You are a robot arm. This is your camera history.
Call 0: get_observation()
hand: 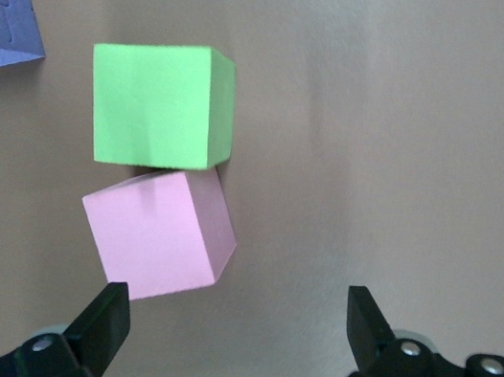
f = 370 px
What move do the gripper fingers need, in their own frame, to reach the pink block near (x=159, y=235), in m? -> left: 0.045; up: 0.021; forward: 0.035
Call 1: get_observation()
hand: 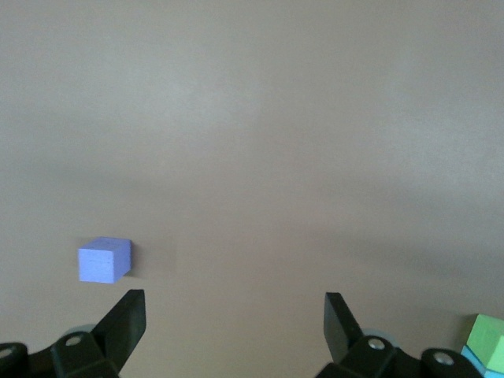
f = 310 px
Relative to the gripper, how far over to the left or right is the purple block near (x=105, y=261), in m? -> left: 0.238
